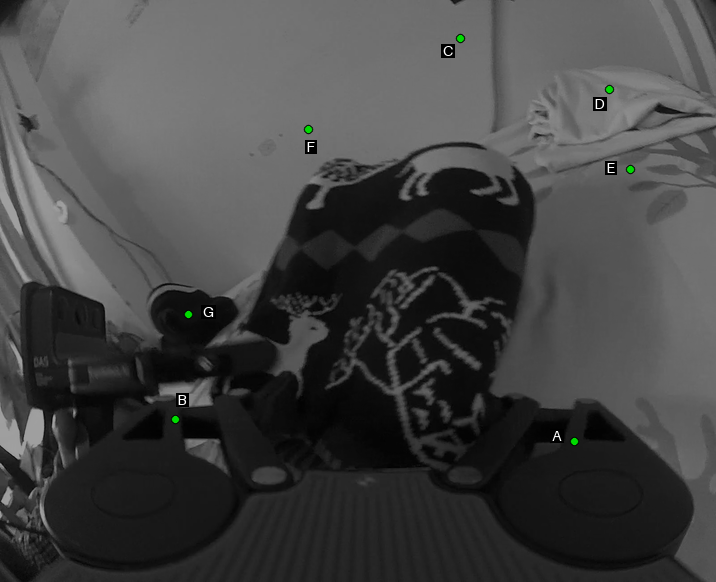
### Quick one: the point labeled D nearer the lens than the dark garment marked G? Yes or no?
yes

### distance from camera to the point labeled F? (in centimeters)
about 51.7 cm

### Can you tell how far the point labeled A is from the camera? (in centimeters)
about 6.2 cm

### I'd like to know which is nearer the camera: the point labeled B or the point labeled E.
the point labeled B

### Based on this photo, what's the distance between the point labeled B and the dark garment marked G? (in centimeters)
about 53.0 cm

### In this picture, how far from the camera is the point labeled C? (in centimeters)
about 35.8 cm

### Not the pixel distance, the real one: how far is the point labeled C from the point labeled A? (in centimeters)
about 52.0 cm

